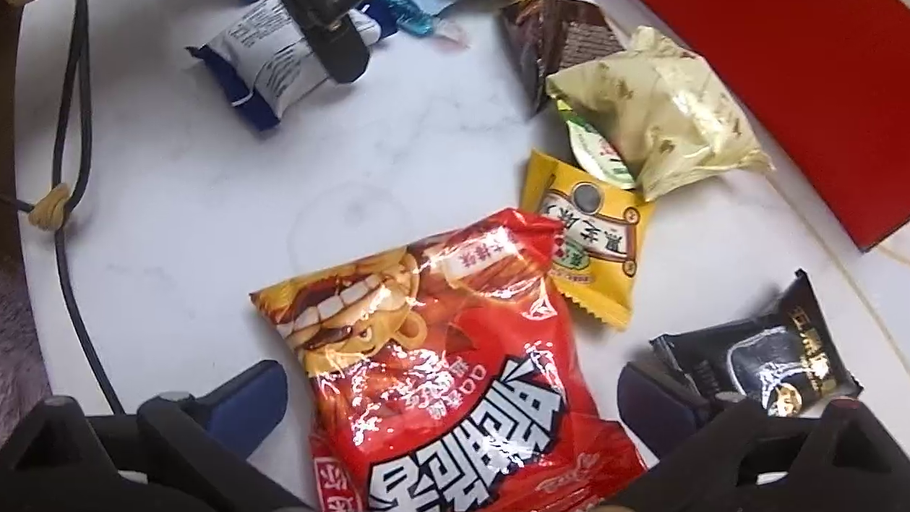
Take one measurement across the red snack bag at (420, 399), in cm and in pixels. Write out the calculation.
True size ≈ 8.1 cm
Edges: (311, 436), (575, 349)
Apparent size = sqrt((575 - 311)^2 + (436 - 349)^2) = 278 px
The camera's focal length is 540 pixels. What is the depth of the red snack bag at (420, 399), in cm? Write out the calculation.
Distance from the camera = focal length * true size / apparent size = 540 * 8.1 / 278 = 15.7 cm
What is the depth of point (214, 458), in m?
0.068
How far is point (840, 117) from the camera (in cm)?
18.7
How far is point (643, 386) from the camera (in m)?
0.116
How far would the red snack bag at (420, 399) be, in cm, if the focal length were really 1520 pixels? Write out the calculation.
Distance from the camera = focal length * true size / apparent size = 1520 * 8.1 / 278 = 44.3 cm
